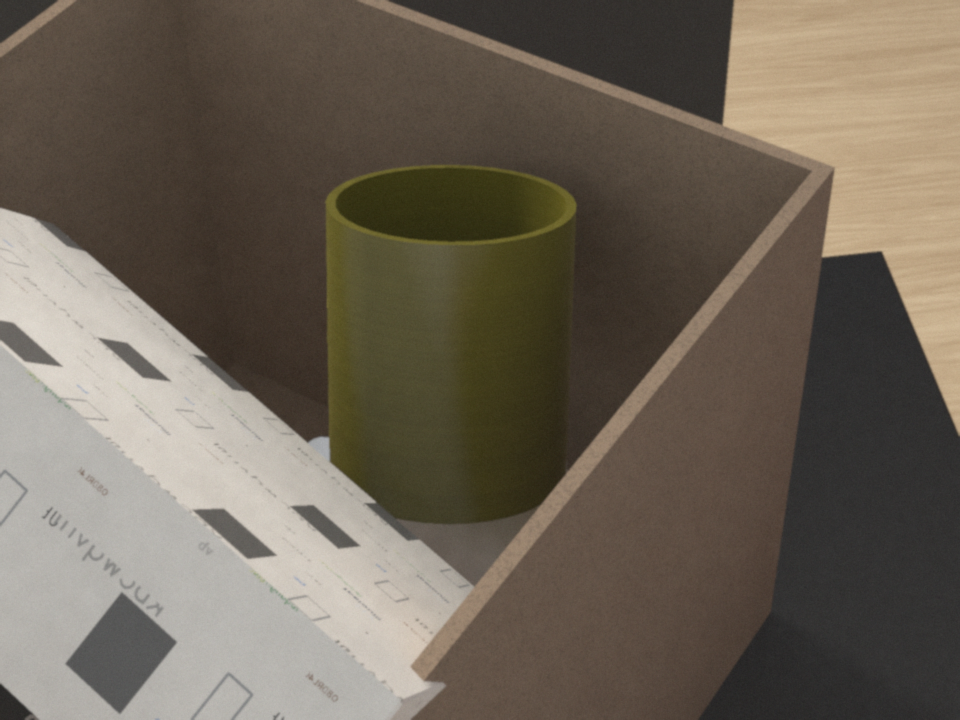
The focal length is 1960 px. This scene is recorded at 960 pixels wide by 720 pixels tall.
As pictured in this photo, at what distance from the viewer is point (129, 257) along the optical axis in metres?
0.748

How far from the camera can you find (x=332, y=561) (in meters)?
0.505

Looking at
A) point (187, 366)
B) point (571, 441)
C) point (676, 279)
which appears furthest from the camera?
point (571, 441)

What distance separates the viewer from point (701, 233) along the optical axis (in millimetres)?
637

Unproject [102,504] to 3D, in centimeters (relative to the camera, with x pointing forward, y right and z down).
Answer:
(45.6, -8.8, 3.4)

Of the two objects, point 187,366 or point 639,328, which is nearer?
point 187,366

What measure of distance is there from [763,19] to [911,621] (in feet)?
6.153

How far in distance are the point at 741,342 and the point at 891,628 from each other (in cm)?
21.1

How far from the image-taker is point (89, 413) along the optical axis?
0.466m

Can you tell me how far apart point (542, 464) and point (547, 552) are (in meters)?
0.119

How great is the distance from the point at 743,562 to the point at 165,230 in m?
0.257

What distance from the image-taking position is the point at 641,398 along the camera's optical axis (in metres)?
0.529

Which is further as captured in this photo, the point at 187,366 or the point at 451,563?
the point at 451,563

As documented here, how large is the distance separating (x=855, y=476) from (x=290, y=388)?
23.8 centimetres

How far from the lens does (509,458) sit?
61.3 cm

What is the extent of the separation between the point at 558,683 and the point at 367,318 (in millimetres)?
126

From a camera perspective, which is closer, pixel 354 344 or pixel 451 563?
pixel 354 344

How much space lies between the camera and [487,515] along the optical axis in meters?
0.617

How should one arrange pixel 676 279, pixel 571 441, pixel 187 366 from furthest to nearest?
pixel 571 441
pixel 676 279
pixel 187 366

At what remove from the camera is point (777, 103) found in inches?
94.86

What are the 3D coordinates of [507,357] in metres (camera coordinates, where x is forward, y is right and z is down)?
(0.598, 0.008, -0.001)

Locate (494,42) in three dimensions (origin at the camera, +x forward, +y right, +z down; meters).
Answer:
(0.642, 0.005, -0.104)

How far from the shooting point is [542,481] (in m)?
0.626
